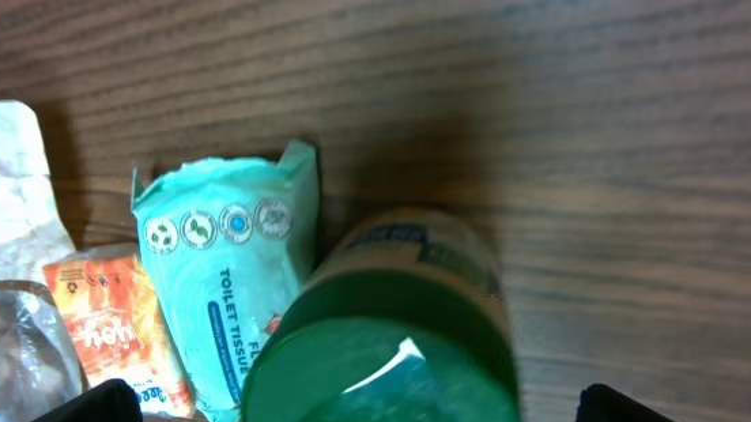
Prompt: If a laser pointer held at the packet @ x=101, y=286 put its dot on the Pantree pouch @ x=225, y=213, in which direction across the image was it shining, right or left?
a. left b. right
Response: b

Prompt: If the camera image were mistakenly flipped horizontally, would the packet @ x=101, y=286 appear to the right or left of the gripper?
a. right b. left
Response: a

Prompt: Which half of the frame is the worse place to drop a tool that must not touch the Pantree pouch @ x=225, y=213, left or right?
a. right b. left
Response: b

